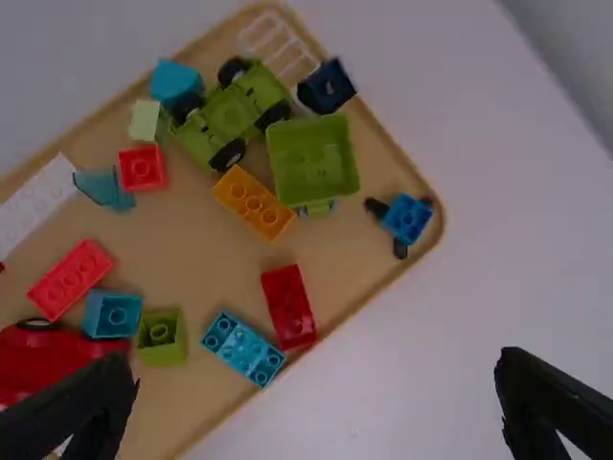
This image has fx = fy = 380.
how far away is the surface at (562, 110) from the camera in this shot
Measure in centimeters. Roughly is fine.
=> 35 centimeters
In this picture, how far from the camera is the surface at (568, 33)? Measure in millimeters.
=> 339 millimeters
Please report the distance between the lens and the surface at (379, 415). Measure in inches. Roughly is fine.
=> 13 inches
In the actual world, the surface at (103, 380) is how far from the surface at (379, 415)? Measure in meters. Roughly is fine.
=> 0.29 meters
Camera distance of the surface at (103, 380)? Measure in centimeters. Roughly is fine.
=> 8 centimeters
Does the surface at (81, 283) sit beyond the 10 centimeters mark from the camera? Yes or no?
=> yes
